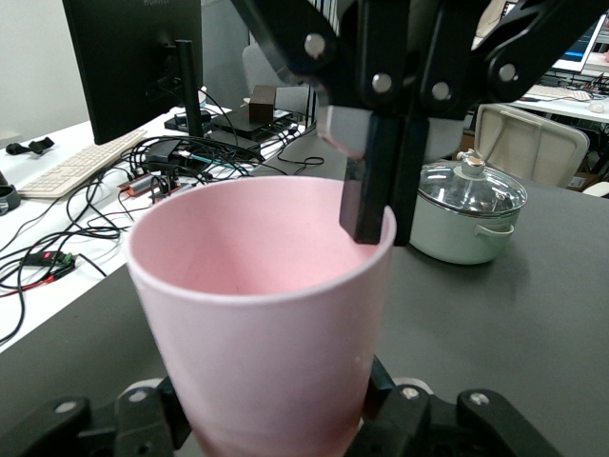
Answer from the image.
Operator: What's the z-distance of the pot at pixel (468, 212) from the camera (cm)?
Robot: Roughly 69.1 centimeters
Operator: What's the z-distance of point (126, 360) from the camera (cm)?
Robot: Roughly 54.8 centimeters
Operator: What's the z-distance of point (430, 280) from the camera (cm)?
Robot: Roughly 73.7 centimeters
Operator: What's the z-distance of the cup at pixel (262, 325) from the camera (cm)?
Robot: Roughly 7.3 centimeters
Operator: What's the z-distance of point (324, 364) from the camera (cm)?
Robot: Roughly 8.5 centimeters
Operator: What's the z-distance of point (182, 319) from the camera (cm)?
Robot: Roughly 7.6 centimeters
